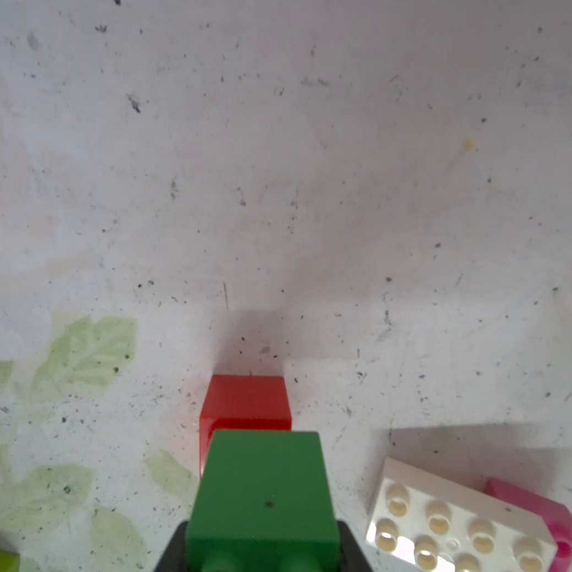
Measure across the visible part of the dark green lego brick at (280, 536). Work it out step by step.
Physical span ≈ 3.1 cm
Opposite edges: (186, 536), (338, 536)
Span in the image = 338 - 186 = 152 px
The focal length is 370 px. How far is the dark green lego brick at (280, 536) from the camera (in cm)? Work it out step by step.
Depth = focal length * physical span / span in the image = 370 * 3.1 / 152 = 7.5 cm
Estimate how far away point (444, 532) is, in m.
0.147
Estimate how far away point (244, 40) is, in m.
0.134
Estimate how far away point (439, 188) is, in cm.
14.7
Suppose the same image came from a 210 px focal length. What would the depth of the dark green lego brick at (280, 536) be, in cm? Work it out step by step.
Depth = focal length * physical span / span in the image = 210 * 3.1 / 152 = 4.3 cm
